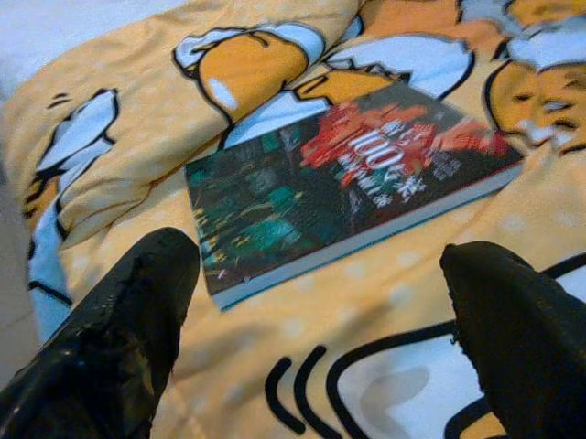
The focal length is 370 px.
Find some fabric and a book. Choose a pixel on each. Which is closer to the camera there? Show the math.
Fabric: pixel (341, 352), depth ≈ 17.6 cm
Book: pixel (289, 200), depth ≈ 24.4 cm
Comparison: 17.6 < 24.4
Answer: fabric
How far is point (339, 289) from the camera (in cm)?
19.6
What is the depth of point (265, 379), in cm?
18.1
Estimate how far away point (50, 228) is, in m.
0.274
